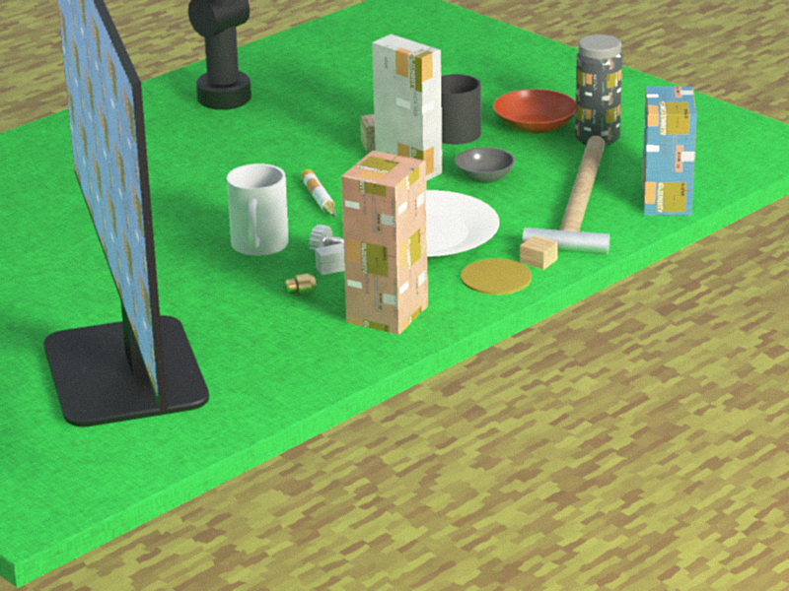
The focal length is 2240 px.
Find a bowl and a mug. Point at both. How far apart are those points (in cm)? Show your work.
Bowl: at (484, 164), depth ≈ 313.3 cm
Mug: at (257, 209), depth ≈ 289.1 cm
Difference in the image plane ≈ 31.1 cm
Depth difference = 313.3 - 289.1 = 24.2 cm
Distance = √(difference in the image plane² + depth difference²) = √(31.1² + 24.2²) = 39.4 cm
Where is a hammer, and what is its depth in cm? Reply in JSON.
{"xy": [577, 209], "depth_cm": 296.7}
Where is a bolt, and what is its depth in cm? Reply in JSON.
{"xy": [322, 237], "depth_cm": 290.4}
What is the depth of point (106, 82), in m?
2.380
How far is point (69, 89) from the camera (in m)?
2.762
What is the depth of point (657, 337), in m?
4.553
